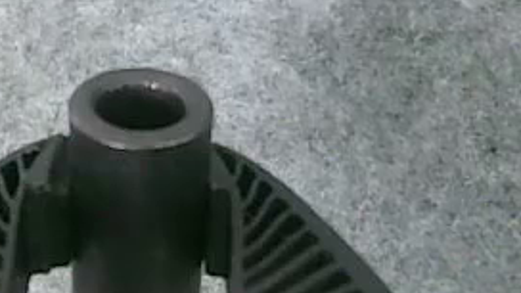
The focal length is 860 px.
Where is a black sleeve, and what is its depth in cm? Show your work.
Location: (133, 265)
Edge pixels: (67, 208), (207, 215)
Apparent size = sqrt((207 - 67)^2 + (215 - 208)^2) = 140 px
True size: about 2.0 cm
Distance = focal length * true size / apparent size = 860 * 2.0 / 140 = 12.3 cm
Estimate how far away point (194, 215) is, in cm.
12.0
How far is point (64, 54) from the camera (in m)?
0.242
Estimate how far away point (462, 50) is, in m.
0.214
